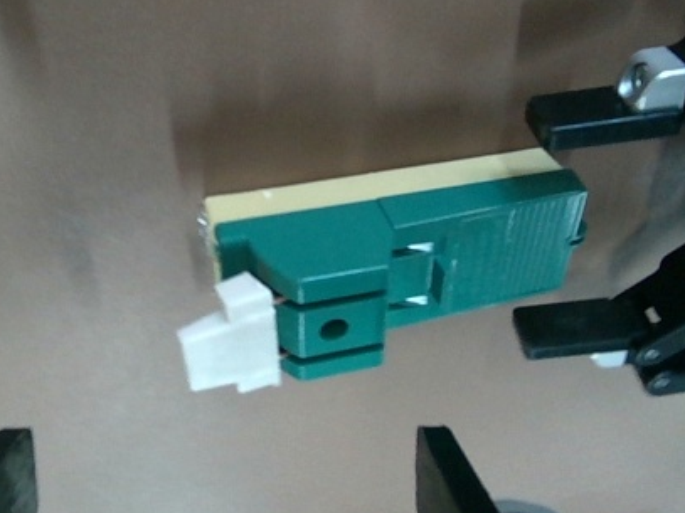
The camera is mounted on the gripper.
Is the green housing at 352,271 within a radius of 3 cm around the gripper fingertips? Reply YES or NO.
NO
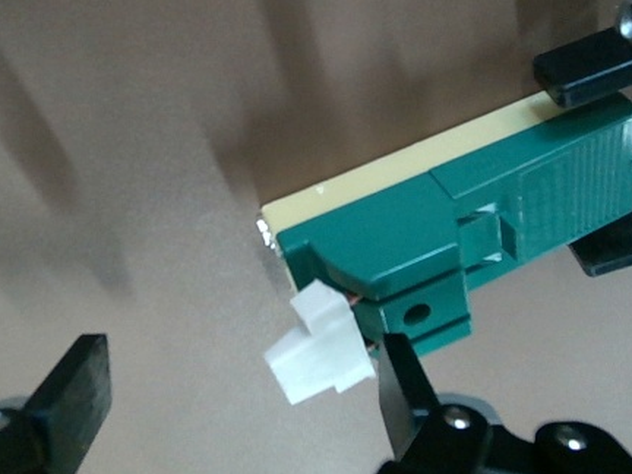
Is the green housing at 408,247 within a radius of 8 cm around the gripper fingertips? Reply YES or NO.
YES
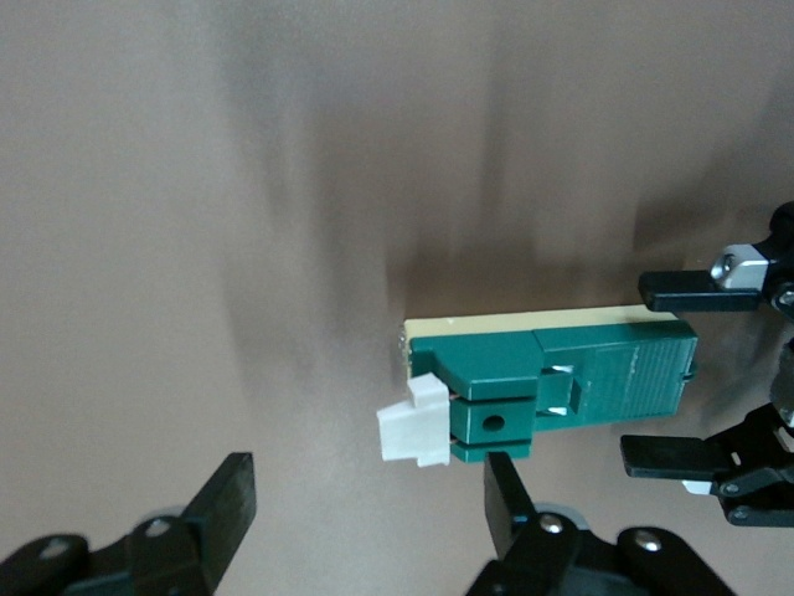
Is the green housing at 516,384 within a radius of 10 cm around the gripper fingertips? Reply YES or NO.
YES
